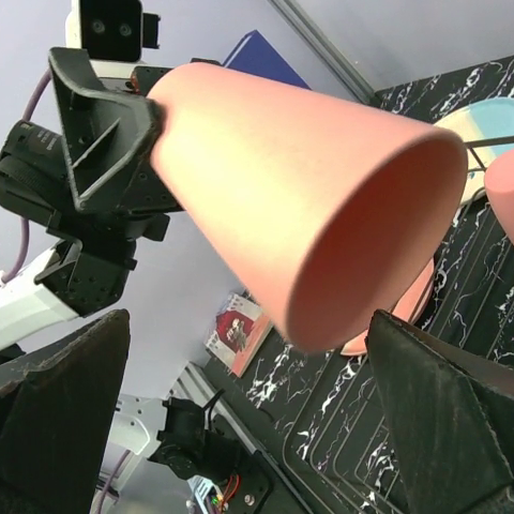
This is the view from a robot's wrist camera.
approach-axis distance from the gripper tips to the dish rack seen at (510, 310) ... 16.5 cm
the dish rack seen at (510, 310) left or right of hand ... Right
